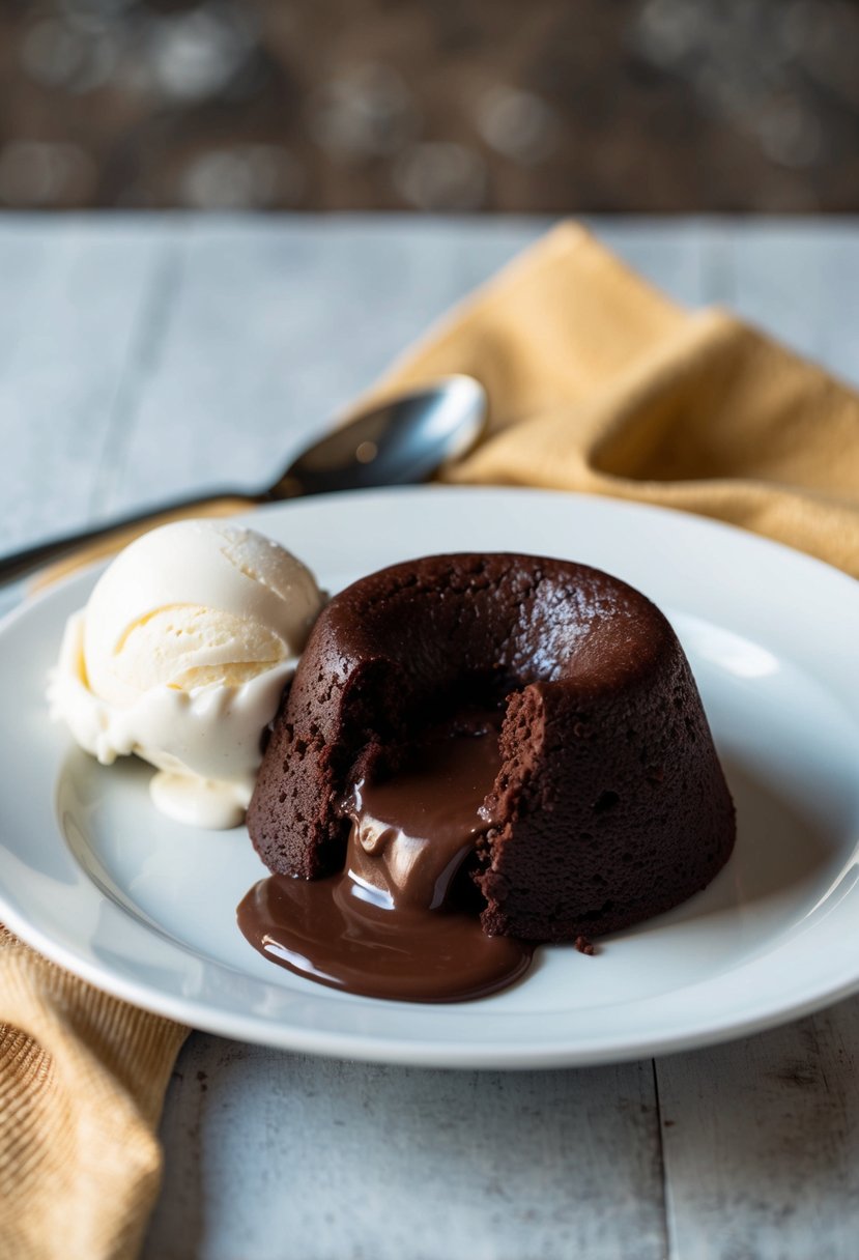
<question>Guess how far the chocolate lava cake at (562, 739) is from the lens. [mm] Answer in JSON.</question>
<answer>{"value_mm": 358}</answer>
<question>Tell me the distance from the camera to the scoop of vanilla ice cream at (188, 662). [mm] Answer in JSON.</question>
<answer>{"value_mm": 393}</answer>
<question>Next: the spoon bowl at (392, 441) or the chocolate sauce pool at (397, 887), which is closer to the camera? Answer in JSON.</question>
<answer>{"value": "chocolate sauce pool"}</answer>
